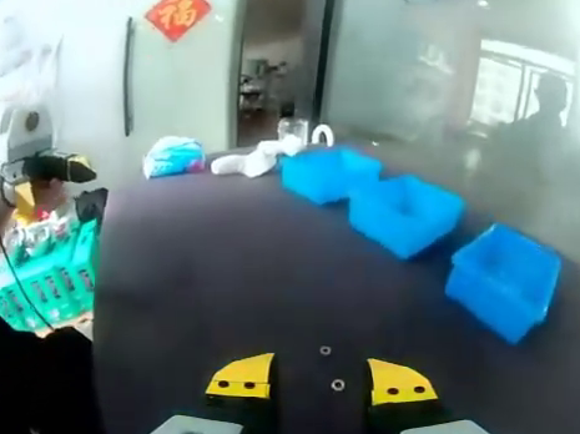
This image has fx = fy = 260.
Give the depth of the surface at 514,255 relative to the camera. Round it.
27 cm
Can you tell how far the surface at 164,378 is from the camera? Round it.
16 cm
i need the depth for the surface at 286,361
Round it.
19 cm
